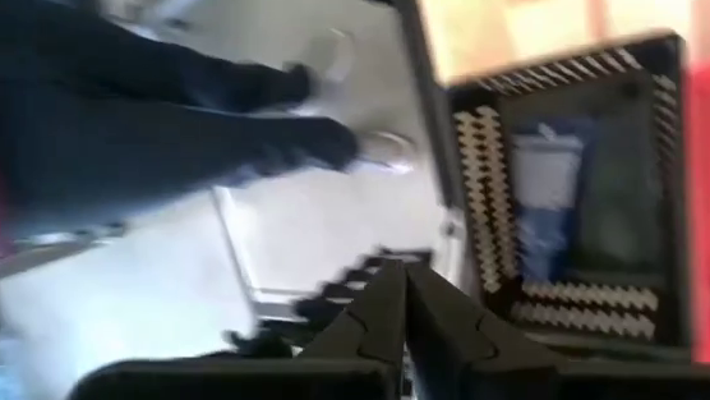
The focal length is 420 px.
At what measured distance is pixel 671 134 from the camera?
18.7cm

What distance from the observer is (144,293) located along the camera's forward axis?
2.57 m

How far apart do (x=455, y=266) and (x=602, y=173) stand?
10.8cm

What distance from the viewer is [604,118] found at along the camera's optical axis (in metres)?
0.23

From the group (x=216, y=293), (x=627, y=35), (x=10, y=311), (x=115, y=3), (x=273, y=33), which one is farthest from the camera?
(x=10, y=311)

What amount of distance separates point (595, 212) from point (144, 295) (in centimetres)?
281.1

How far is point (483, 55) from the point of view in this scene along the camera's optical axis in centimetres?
26.8

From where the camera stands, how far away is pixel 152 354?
275.6 centimetres

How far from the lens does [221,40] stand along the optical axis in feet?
5.22

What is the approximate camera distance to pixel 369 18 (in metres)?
1.22

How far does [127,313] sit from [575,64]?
3.20 m

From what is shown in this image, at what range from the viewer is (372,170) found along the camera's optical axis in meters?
1.35

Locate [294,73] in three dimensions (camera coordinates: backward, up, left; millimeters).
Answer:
(-1291, 390, 186)

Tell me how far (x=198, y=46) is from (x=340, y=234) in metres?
0.95

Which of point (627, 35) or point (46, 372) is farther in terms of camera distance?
point (46, 372)

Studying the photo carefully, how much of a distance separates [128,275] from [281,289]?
1384 mm

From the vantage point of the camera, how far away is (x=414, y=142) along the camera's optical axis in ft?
4.09

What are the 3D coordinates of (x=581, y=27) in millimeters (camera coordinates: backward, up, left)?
(-232, 98, -129)

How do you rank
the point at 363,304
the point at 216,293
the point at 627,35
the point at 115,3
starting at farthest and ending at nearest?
the point at 216,293 > the point at 115,3 > the point at 627,35 > the point at 363,304

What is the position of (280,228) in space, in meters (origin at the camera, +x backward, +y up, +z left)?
(-1.730, -0.117, 0.308)

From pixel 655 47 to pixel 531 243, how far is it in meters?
0.13

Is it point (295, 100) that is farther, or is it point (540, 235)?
point (295, 100)

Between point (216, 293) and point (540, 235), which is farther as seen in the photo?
point (216, 293)
